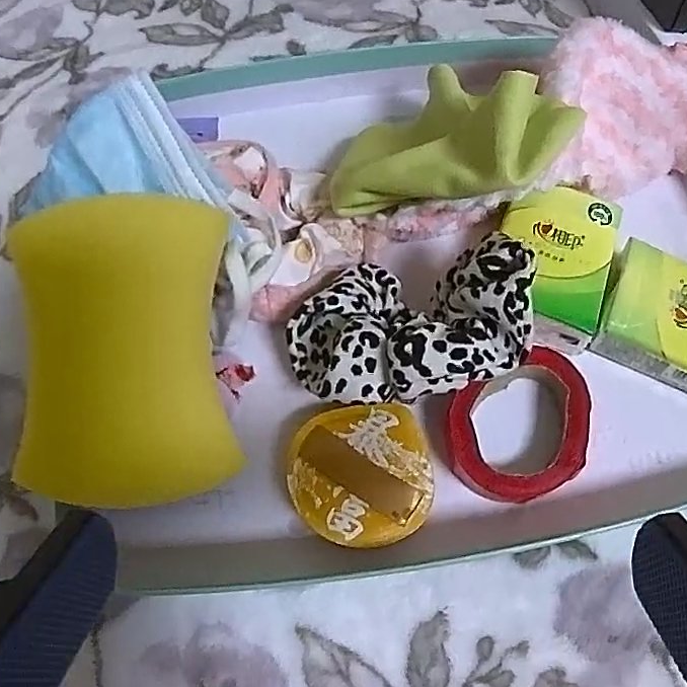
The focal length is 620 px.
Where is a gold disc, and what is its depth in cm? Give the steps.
Position in the image: (358, 475)
Opposite edges: (284, 483), (432, 471)
Span in the image = √((432 - 284)² + (483 - 471)²) = 148 px
Physical span ≈ 5.1 cm
Depth = focal length × physical span / span in the image = 620 × 5.1 / 148 = 21.4 cm
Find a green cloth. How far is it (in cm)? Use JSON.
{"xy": [448, 151], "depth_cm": 20.5}
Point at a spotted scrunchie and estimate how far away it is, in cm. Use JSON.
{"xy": [409, 327], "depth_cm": 20.1}
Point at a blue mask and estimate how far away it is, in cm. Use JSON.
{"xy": [116, 146], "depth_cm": 21.7}
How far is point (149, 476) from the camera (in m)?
0.17
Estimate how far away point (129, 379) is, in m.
0.17
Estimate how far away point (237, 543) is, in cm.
21.5
